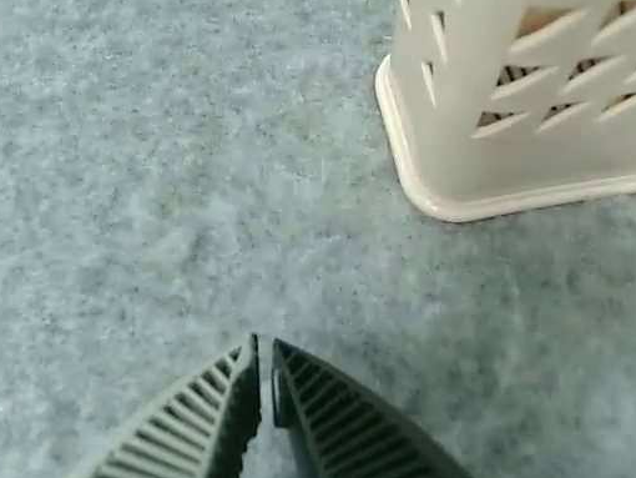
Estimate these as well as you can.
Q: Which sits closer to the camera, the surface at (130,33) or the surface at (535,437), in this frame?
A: surface at (535,437)
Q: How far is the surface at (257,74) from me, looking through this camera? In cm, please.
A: 20.3
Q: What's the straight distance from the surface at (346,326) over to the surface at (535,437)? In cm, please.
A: 5.9
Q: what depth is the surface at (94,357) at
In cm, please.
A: 16.4
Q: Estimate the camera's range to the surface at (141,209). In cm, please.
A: 18.2
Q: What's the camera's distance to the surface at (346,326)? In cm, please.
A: 16.4
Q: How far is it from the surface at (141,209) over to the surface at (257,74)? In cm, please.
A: 6.4
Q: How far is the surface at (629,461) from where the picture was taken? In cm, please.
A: 14.6
